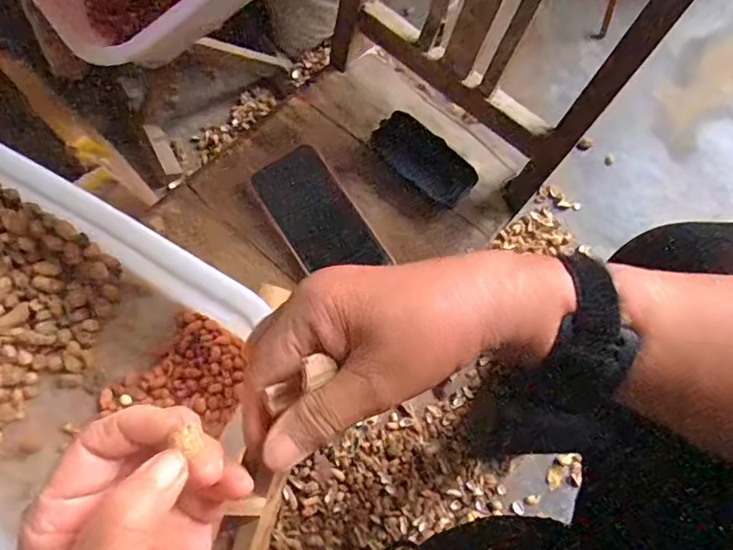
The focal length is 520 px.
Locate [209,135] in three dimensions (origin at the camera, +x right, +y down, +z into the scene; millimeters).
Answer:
(-263, -235, 880)

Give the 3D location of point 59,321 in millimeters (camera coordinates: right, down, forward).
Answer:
(-258, 39, 441)

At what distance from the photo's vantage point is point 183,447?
0.687 ft

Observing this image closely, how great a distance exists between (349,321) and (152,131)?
781mm

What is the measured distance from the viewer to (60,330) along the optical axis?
44.0 centimetres

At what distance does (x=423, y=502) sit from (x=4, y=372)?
53.4 cm

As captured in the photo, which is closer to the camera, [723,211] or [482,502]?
[482,502]

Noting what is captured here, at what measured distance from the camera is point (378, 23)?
51.2 centimetres

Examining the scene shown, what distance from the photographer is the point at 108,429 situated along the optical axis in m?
0.215

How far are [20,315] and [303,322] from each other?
0.337 metres

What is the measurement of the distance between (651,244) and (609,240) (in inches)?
17.15

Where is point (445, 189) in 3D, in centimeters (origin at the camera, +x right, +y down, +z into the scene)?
(8.0, -8.6, 52.9)

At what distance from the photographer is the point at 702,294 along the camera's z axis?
24.0cm

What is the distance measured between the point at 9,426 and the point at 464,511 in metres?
0.559

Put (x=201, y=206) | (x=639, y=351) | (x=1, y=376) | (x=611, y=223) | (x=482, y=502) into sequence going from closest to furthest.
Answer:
(x=639, y=351), (x=1, y=376), (x=201, y=206), (x=482, y=502), (x=611, y=223)

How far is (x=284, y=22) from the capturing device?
854 mm

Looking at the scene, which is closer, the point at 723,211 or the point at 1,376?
the point at 1,376

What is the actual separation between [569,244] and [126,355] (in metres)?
0.649

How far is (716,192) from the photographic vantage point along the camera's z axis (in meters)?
0.829

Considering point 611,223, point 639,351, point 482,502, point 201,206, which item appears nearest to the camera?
point 639,351

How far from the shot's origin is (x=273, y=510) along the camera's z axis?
72.1 cm

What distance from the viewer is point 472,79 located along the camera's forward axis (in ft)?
1.608

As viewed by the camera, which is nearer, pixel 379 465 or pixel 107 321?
pixel 107 321
